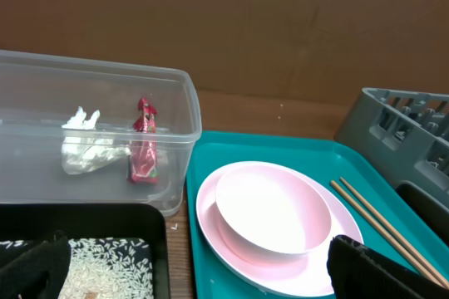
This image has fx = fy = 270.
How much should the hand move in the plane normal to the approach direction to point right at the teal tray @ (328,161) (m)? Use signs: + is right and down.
+0.212, +0.142
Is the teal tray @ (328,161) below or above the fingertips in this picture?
above
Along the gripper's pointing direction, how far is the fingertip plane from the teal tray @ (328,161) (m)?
0.324
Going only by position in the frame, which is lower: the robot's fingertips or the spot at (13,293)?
the spot at (13,293)
